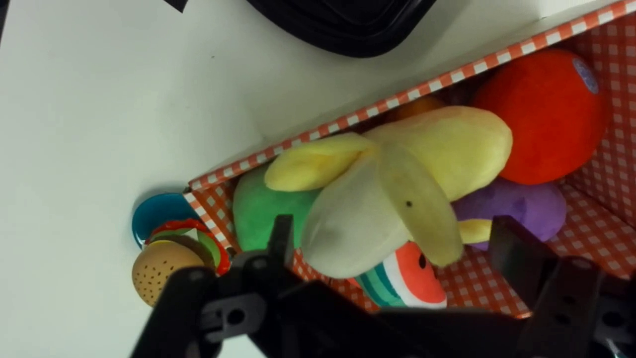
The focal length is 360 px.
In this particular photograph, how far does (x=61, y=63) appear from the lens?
0.280 meters

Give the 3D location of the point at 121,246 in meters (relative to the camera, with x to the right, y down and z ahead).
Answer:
(-0.200, 0.067, 0.368)

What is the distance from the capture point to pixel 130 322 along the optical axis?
1.395 ft

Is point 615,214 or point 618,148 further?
point 615,214

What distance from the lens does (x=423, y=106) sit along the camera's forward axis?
218mm

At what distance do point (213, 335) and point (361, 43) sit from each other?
0.632ft

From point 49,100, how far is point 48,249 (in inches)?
6.65

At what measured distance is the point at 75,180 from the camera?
1.087 ft

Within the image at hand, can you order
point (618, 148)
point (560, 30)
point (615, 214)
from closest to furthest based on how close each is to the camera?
point (560, 30) < point (618, 148) < point (615, 214)

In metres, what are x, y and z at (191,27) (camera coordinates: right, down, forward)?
(-0.092, -0.110, 0.263)

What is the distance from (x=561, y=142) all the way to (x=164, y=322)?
0.685ft

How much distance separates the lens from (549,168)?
209 millimetres

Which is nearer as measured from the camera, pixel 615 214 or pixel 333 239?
pixel 333 239

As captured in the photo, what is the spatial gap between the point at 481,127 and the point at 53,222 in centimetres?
38.9

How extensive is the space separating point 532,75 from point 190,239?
279mm

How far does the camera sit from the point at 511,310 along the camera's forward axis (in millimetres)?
252

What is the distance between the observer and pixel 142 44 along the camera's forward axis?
270mm

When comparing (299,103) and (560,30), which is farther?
(299,103)

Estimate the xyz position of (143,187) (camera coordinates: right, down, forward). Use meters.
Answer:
(-0.160, 0.007, 0.331)

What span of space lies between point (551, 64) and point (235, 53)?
203mm

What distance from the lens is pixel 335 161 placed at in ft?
0.587

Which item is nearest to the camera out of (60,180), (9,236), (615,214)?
(615,214)

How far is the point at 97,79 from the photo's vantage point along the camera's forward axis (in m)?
0.285
